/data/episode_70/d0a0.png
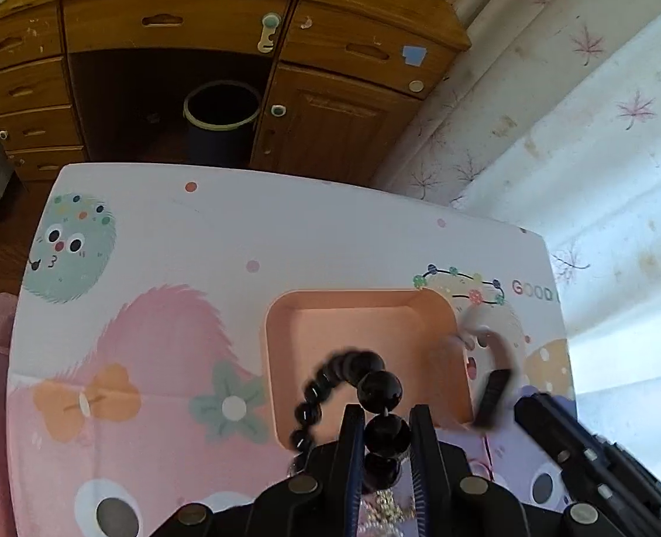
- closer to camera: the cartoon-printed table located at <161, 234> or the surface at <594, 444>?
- the surface at <594, 444>
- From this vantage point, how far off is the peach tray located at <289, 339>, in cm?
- 31.4 cm
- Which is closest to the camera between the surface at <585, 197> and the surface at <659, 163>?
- the surface at <659, 163>
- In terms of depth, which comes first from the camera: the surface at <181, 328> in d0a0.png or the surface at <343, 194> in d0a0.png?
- the surface at <181, 328> in d0a0.png
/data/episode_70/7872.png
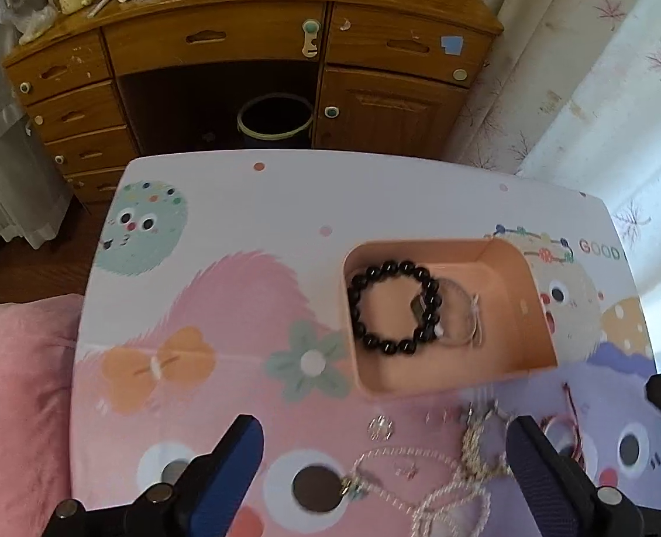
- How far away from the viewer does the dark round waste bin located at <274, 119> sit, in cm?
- 109.0 cm
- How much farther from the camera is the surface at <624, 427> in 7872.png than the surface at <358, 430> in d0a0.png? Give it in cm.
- 17.2 cm
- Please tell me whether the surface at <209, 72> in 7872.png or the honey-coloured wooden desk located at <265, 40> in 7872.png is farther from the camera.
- the surface at <209, 72> in 7872.png
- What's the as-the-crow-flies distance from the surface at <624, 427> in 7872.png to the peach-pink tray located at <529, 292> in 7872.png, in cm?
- 20.9 cm
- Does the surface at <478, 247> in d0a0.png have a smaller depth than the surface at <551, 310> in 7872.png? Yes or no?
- no
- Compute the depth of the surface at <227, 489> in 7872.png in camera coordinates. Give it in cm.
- 8.0 cm
